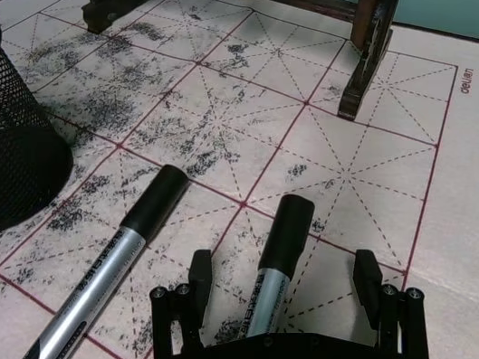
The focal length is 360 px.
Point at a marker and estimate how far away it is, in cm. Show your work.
Position in the image: (145, 220)
Edges: (94, 263), (119, 281)
Size in the image = √((119 - 94)² + (281 - 263)²) = 31 px
Physical size ≈ 1.6 cm
Distance = focal length × physical size / size in the image = 360 × 1.6 / 31 = 18.6 cm
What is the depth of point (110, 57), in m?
0.32
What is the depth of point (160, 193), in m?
0.21
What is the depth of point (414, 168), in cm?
23.7
